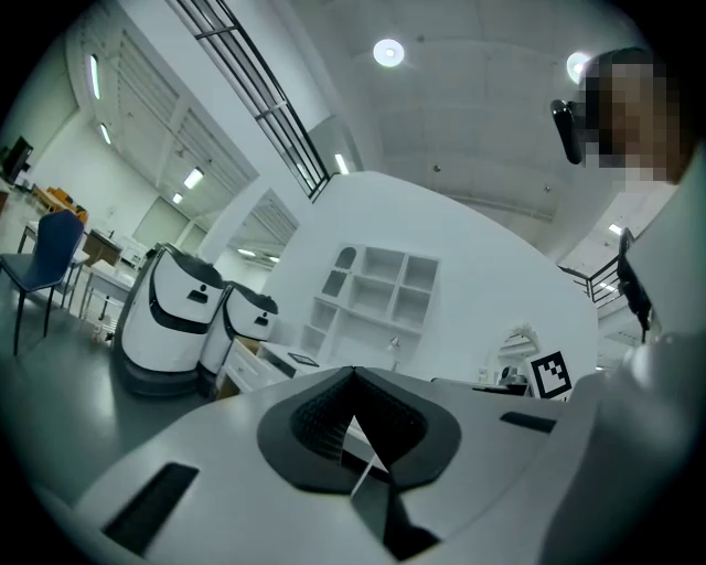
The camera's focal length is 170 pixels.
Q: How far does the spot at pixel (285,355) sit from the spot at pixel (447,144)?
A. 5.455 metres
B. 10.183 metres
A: A. 5.455 metres
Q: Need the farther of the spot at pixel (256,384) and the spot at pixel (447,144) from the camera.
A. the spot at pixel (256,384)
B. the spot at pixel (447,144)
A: B. the spot at pixel (447,144)
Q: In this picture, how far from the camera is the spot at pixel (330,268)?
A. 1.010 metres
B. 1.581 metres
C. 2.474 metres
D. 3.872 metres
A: B. 1.581 metres
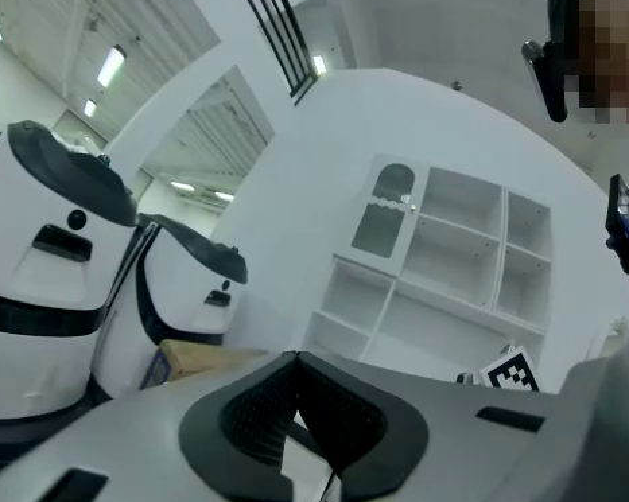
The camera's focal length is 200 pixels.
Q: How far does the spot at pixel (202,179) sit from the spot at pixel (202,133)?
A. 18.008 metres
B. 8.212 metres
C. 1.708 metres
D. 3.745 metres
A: C. 1.708 metres
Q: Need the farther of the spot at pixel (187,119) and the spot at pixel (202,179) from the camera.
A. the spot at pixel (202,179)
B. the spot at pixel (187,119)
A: A. the spot at pixel (202,179)
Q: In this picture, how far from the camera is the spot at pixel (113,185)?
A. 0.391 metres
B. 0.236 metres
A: A. 0.391 metres
